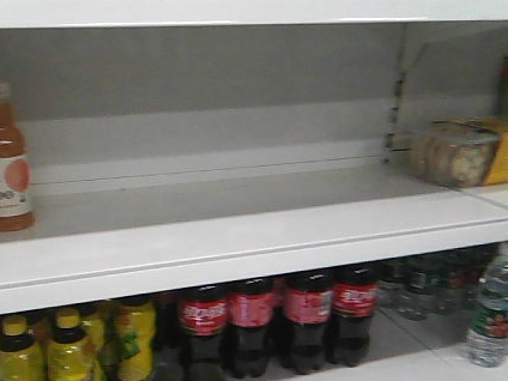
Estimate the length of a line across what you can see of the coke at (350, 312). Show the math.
True size ≈ 6.7 cm
Endpoints: (332, 310), (371, 316)
Apparent size = √((371 − 332)² + (316 − 310)²) = 39 px
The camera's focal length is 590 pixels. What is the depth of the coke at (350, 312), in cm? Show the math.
Depth = focal length × true size / apparent size = 590 × 6.7 / 39 = 101.4 cm
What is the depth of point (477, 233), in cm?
85.5
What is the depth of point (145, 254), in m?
0.75
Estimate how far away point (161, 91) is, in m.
0.98
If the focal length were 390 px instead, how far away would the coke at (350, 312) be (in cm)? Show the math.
Depth = focal length × true size / apparent size = 390 × 6.7 / 39 = 67.0 cm
